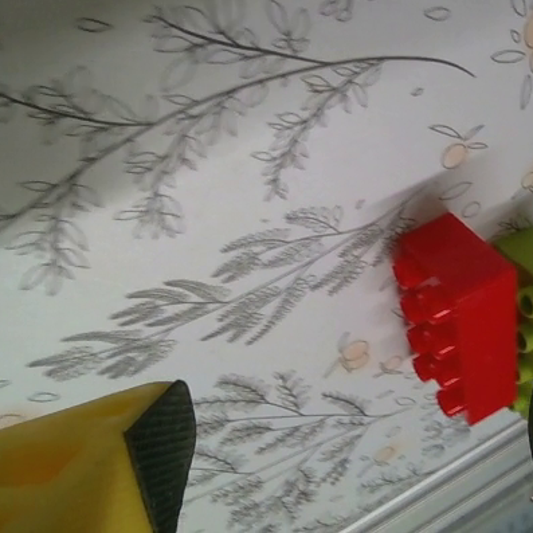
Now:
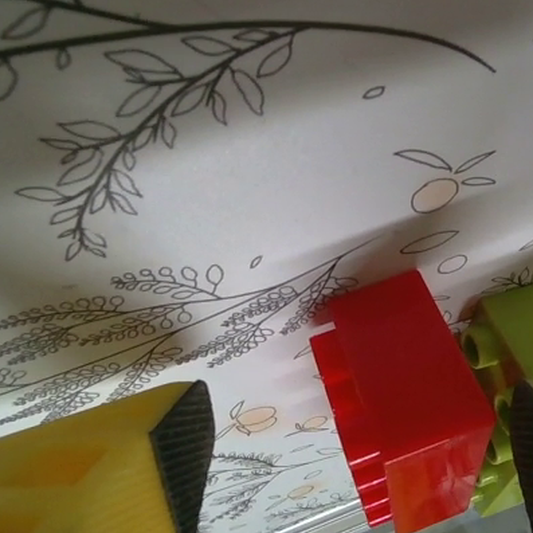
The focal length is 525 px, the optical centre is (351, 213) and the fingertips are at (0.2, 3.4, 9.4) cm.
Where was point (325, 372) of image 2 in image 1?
[408, 289]
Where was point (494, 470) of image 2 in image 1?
[526, 364]
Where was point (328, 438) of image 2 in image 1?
[403, 384]
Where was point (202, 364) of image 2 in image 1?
[325, 292]
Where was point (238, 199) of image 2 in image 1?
[353, 159]
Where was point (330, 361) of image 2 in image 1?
[413, 276]
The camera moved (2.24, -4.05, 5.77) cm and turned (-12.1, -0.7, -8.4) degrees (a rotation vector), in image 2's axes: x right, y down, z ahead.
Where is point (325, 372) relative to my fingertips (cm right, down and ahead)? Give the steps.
Same point in image 1: (408, 289)
Lens distortion: small
Corrected for the turn = (408, 289) rotated by (12.1, 0.7, 8.4) degrees = (410, 186)
Parallax in y = 186 - 372 = -186 px
Pixels from centre = 186 - 213 = -27 px
Depth = (focal length * move down - pixels from centre * move ahead) / parallax = (525 * (-4.05) - (-27) * 5.77) / (-186) = (-2126.25 - (-155.79)) / (-186) = -1970.46 / (-186) = 10.6 cm
Right of the camera = (x - centre x) * depth / focal length = (325 - 351) * 10.6 / 525 = -0.5 cm
Down from the camera = (y - centre y) * depth / focal length = (372 - 213) * 10.6 / 525 = 3.2 cm
Offset = (right, down, depth) - fingertips = (-0.5, 3.2, 10.6) - (0.2, 3.4, 9.4) = (-0.7, -0.2, 1.2) cm
Between the fingers? maybe
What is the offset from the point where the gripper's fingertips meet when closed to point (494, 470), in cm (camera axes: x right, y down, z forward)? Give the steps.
Same point in image 1: (526, 364)
Lens distortion: small
Corrected for the turn = (526, 364) rotated by (12.1, 0.7, 8.4) degrees = (511, 273)
Parallax in y = 273 - 470 = -197 px
Pixels from centre = 273 - 213 = 60 px
Depth = (focal length * move down - pixels from centre * move ahead) / parallax = (525 * (-4.05) - 60 * 5.77) / (-197) = (-2126.25 - 346.2) / (-197) = -2472.45 / (-197) = 12.6 cm
Right of the camera = (x - centre x) * depth / focal length = (494 - 351) * 12.6 / 525 = 3.4 cm
Down from the camera = (y - centre y) * depth / focal length = (470 - 213) * 12.6 / 525 = 6.2 cm
Offset = (right, down, depth) - fingertips = (3.4, 6.2, 12.6) - (0.2, 3.4, 9.4) = (3.2, 2.8, 3.2) cm
Between the fingers? no
